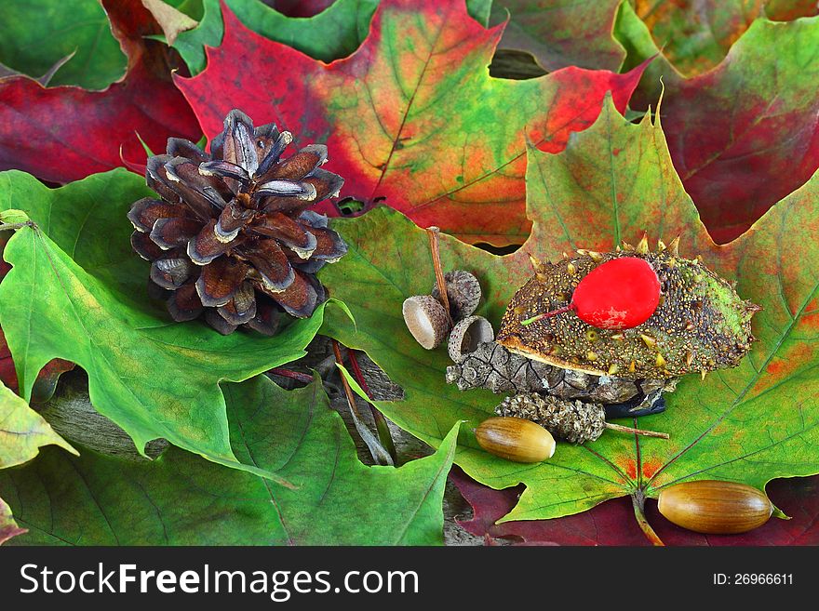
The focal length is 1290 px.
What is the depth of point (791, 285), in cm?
32.1
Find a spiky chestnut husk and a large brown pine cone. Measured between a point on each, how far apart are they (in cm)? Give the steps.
Spiky chestnut husk: pixel (645, 347), depth ~ 29.8 cm
Large brown pine cone: pixel (238, 227), depth ~ 30.5 cm
Offset in the image plane ~ 9.9 cm
Depth offset = 30.5 - 29.8 = 0.7 cm
Distance = sqrt(offset in the image plane**2 + depth offset**2) = sqrt(9.9**2 + 0.7**2) = 9.9 cm
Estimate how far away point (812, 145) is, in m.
0.36
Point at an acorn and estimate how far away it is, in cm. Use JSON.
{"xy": [715, 507], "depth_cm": 29.6}
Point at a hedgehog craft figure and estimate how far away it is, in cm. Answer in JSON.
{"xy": [609, 336], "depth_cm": 29.8}
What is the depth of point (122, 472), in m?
0.30
